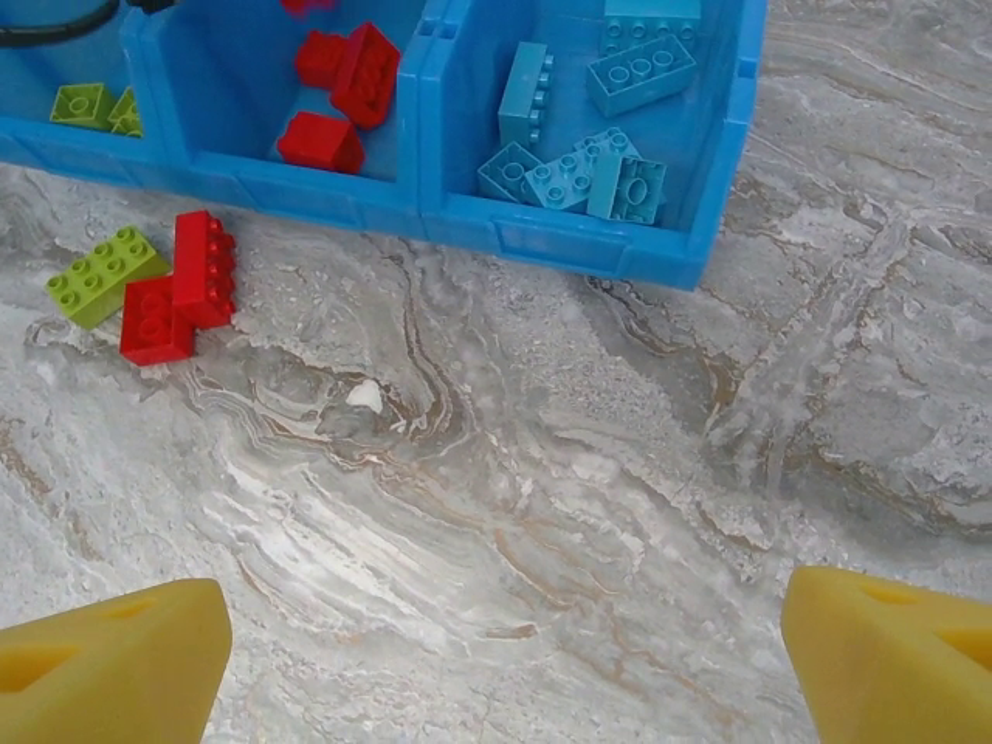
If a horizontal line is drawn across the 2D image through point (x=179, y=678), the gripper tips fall above it.
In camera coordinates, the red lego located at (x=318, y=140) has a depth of 37 cm.
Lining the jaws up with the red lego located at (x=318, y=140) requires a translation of 11 cm left and 4 cm up.
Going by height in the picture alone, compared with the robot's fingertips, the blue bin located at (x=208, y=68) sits higher.
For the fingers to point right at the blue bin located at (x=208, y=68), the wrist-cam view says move up.
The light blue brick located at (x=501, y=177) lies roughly 32 cm from the fingertips.
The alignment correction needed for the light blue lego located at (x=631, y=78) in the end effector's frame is 9 cm right and 8 cm up.
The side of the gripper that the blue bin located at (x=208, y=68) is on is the left.
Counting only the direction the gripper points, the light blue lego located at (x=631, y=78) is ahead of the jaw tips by 37 cm.
